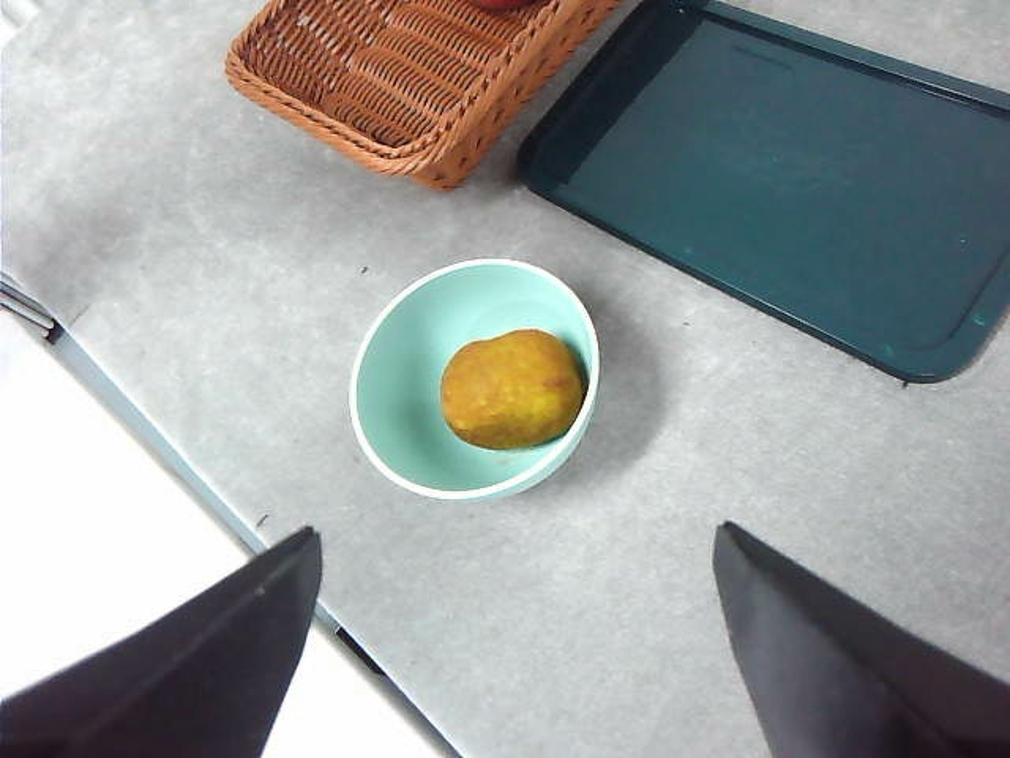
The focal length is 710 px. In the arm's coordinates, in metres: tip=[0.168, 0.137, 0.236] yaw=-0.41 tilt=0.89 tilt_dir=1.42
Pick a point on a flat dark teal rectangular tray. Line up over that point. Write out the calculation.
Flat dark teal rectangular tray: pixel (789, 183)
Where the gripper would land: (665, 669)
Error right in the image ≈ 0.088 m
Error up in the image ≈ 0.238 m
Image right, in the arm's axes = (cos(yaw), sin(yaw)) = (cos(-0.41), sin(-0.41)) = (0.917, -0.399)
Image up, in the arm's axes = (-sin(yaw), cos(yaw)) = (0.399, 0.917)
Move = error right * image right + error up * image up = 0.088 * (0.917, -0.399) + 0.238 * (0.399, 0.917) = (0.176, 0.183) m
New position = tip + move = (0.168, 0.137) + (0.176, 0.183) = (0.344, 0.320) m
Length of the move = sqrt(0.176^2 + 0.183^2) = 0.254 m
Lined up before moving (within 0.02 m)? 0.254 >= 0.02, so no
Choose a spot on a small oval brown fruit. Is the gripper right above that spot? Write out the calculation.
Small oval brown fruit: pixel (510, 389)
Where the gripper would land: (665, 669)
Error right in the image ≈ -0.054 m
Error up in the image ≈ 0.115 m
Image right, in the arm's axes = (cos(yaw), sin(yaw)) = (cos(-0.41), sin(-0.41)) = (0.917, -0.399)
Image up, in the arm's axes = (-sin(yaw), cos(yaw)) = (0.399, 0.917)
Move = error right * image right + error up * image up = -0.054 * (0.917, -0.399) + 0.115 * (0.399, 0.917) = (-0.004, 0.127) m
New position = tip + move = (0.168, 0.137) + (-0.004, 0.127) = (0.164, 0.264) m
Length of the move = sqrt((-0.004)^2 + 0.127^2) = 0.127 m
Lined up (within 0.02 m)? 0.127 >= 0.02, so no
